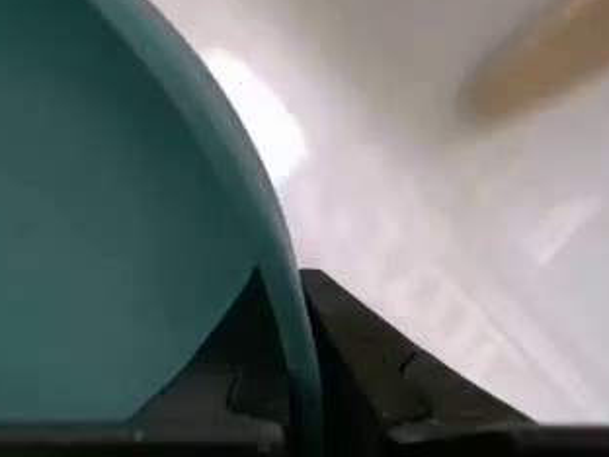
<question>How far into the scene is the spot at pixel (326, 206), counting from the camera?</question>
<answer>26.6 cm</answer>
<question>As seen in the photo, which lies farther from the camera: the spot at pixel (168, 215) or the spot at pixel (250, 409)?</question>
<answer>the spot at pixel (168, 215)</answer>
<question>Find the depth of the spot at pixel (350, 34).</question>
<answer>27.4 cm</answer>
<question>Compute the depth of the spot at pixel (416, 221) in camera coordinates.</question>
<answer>27.0 cm</answer>
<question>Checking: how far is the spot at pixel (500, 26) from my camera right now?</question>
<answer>28.3 cm</answer>
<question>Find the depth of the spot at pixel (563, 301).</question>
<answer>27.4 cm</answer>
